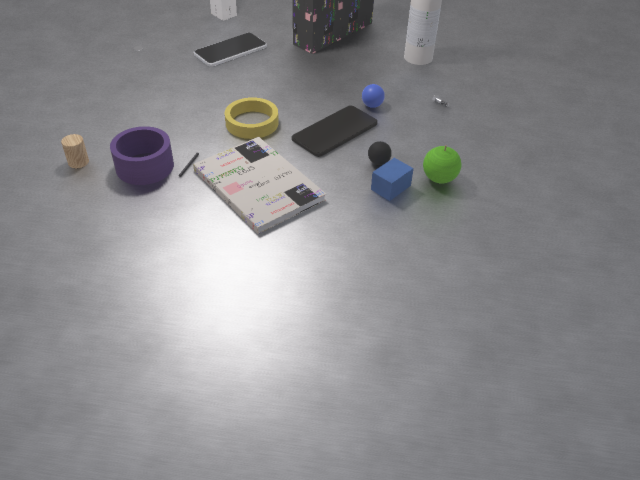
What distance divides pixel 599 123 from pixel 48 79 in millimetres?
1054

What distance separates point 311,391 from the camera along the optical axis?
0.78 m

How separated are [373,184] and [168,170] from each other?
0.34m

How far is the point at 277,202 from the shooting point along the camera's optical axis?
1.00 metres

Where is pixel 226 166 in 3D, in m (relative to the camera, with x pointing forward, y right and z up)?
(1.065, -0.153, 0.120)

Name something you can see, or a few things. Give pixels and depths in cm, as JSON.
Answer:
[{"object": "block", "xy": [391, 179], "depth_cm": 101.4}, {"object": "book", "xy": [259, 184], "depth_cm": 103.4}]

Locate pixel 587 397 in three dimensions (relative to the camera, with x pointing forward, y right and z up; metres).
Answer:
(0.782, 0.322, -0.189)

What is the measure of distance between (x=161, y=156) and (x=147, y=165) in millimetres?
26

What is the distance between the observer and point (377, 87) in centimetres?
119.7

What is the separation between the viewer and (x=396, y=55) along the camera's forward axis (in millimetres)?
1368

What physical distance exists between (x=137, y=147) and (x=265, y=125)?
0.723ft

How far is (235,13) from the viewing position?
1.48m

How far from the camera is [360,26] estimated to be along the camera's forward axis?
144.3cm

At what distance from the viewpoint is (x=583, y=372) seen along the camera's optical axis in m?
0.81

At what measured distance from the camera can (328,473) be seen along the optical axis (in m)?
0.71

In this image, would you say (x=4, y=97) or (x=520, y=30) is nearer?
(x=4, y=97)

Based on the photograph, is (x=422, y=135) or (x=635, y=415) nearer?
(x=635, y=415)

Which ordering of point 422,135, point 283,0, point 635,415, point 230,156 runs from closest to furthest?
point 635,415, point 230,156, point 422,135, point 283,0
